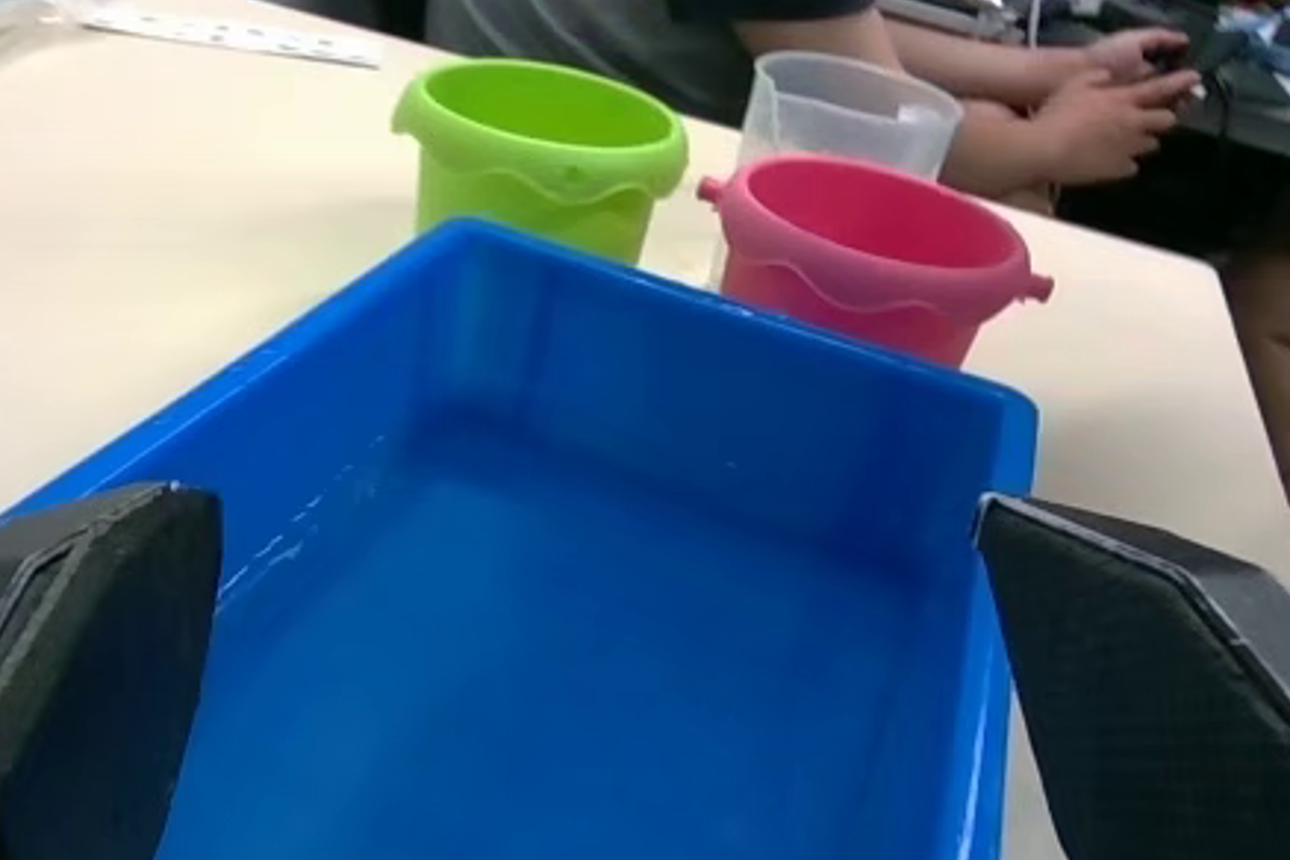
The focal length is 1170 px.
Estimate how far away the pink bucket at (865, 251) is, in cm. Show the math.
Actual size: about 11.5 cm
Edge pixels: (713, 204), (1019, 299)
Size in the image = sqrt((1019 - 713)^2 + (299 - 204)^2) = 320 px
Depth = focal length * actual size / size in the image = 1170 * 11.5 / 320 = 42.0 cm
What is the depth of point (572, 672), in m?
0.318
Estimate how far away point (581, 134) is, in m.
0.537
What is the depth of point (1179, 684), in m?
0.072
